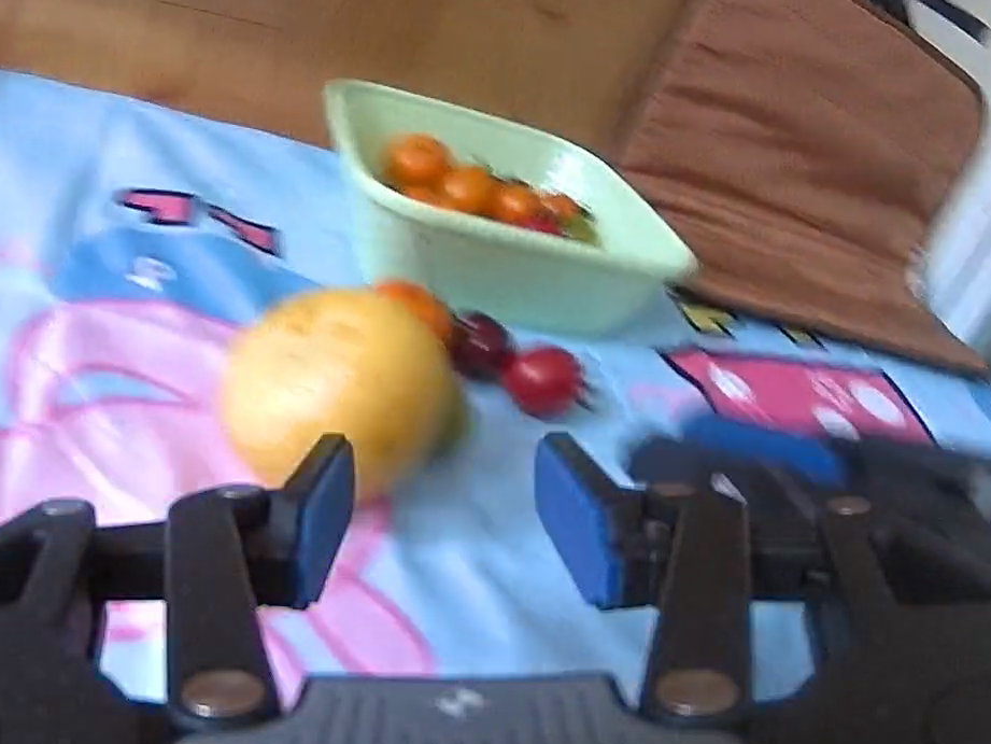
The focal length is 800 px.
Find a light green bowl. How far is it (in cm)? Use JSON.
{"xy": [520, 277], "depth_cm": 34.9}
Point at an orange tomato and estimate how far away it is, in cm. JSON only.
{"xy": [418, 160], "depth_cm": 44.4}
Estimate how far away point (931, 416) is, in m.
0.463
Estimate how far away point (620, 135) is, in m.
0.583
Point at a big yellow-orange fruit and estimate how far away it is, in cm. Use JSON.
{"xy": [345, 364], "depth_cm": 21.2}
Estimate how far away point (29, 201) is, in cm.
31.0
